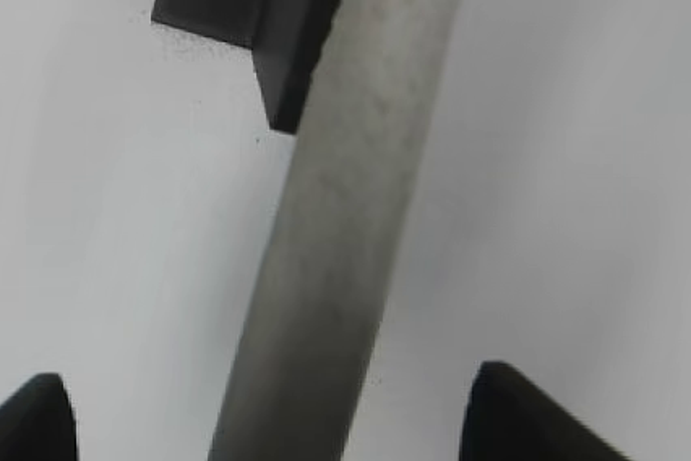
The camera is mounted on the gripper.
To point right at the handle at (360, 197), I need to shift 12 mm right and 38 mm up.
